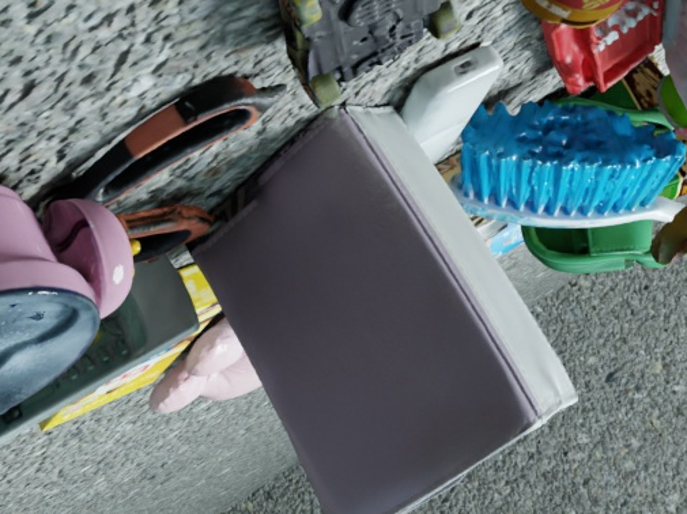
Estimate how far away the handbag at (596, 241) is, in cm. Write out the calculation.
Opposite edges: (598, 101), (597, 273)
Physical span ≈ 13.0 cm
Apparent span = √((598 − 597)² + (273 − 101)²) = 172 px
Focal length ≈ 1250 px
Depth = focal length × physical span ÷ apparent span = 1250 × 13.0 ÷ 172 = 94.5 cm
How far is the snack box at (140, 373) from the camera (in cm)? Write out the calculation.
Opposite edges: (197, 264), (49, 430)
Physical span ≈ 14.0 cm
Apparent span = √((197 − 49)² + (430 − 264)²) = 222 px
Depth = focal length × physical span ÷ apparent span = 1250 × 14.0 ÷ 222 = 78.8 cm
